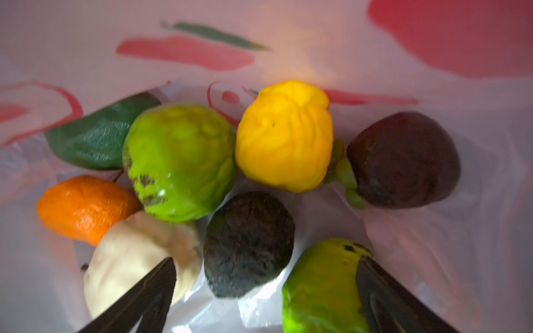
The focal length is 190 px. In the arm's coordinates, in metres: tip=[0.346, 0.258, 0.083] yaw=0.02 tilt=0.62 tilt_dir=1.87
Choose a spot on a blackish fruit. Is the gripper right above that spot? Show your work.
Blackish fruit: pixel (248, 242)
Spot straight below the gripper: (266, 256)
Gap right in the picture ≈ -0.011 m
Gap up in the picture ≈ 0.007 m
Picture right, in the arm's axes = (cos(yaw), sin(yaw)) = (cos(0.02), sin(0.02)) = (1.000, 0.020)
Picture up, in the arm's axes = (-sin(yaw), cos(yaw)) = (-0.020, 1.000)
Move = gap right × picture right + gap up × picture up = -0.011 × (1.000, 0.020) + 0.007 × (-0.020, 1.000) = (-0.011, 0.007) m
New position = tip + move = (0.346, 0.258) + (-0.011, 0.007) = (0.335, 0.265) m
Distance to move = √((-0.011)² + 0.007²) = 0.013 m
Lined up (within 0.02 m)? 0.013 < 0.02, so yes
